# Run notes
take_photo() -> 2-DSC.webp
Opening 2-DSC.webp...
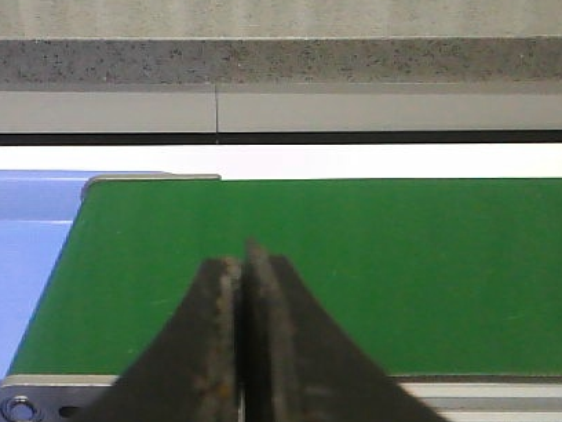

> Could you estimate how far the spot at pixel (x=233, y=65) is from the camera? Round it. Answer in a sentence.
It's 0.53 m away.
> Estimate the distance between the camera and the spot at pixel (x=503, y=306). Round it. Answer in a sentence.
It's about 0.30 m away.
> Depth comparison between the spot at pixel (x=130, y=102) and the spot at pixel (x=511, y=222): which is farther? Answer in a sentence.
The spot at pixel (x=130, y=102) is further.
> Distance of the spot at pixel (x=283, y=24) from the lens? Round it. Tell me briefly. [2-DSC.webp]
About 0.55 m.
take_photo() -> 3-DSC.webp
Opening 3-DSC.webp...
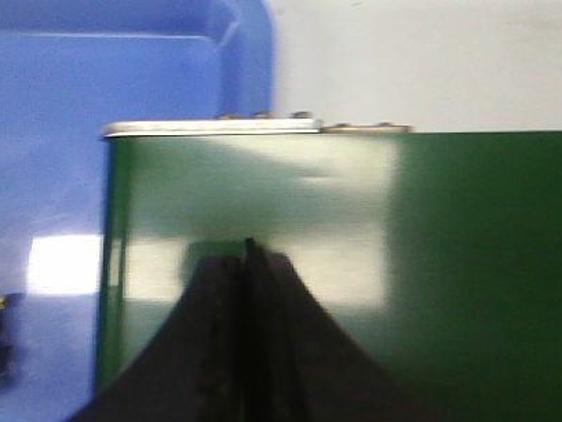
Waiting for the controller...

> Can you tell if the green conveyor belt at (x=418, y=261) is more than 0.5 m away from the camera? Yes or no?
no
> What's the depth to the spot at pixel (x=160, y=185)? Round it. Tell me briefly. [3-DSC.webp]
0.24 m, roughly.
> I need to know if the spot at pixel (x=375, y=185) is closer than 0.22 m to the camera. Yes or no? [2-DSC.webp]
no
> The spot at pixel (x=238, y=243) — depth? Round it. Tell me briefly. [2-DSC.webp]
Roughly 0.33 m.
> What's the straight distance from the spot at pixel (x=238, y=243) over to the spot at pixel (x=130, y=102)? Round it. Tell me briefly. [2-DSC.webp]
Estimated: 0.27 m.
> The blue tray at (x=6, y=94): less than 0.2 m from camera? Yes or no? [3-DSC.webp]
no
